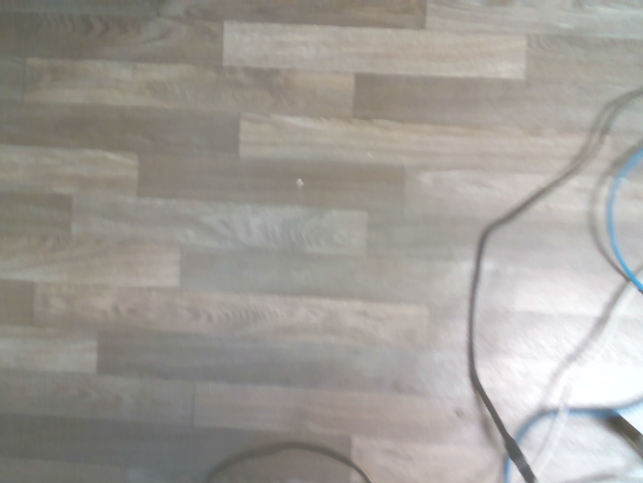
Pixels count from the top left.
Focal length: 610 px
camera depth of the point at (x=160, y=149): 0.91 metres.
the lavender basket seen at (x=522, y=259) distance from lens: Not in view.
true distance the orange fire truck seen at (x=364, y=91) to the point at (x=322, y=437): Not in view.
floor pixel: (x=251, y=272)
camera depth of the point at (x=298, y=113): 0.90 metres.
